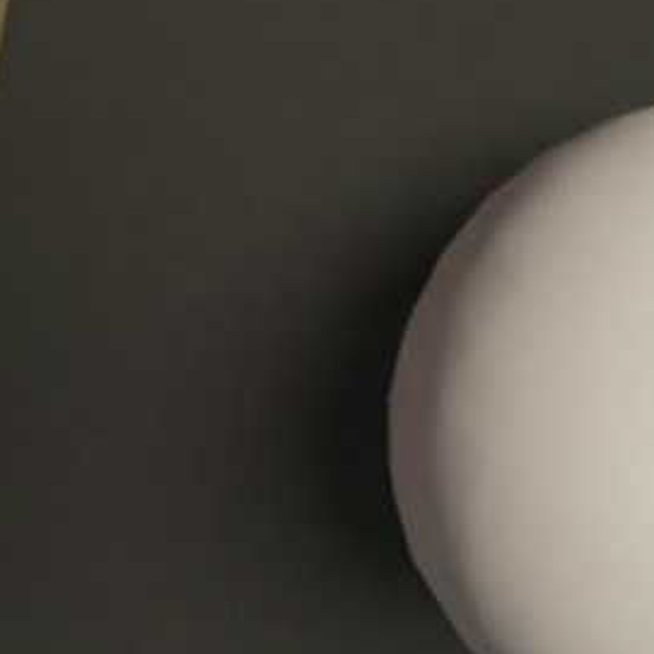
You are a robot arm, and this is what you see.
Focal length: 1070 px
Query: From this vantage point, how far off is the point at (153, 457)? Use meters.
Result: Roughly 0.126 m.
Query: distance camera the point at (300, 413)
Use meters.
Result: Roughly 0.124 m.
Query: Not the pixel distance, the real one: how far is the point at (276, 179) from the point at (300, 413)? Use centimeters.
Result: Best guess: 2.7 cm.
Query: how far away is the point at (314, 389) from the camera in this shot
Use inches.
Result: Approximately 4.8 in.
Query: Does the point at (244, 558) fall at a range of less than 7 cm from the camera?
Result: no
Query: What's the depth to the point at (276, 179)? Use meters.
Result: Depth: 0.113 m.
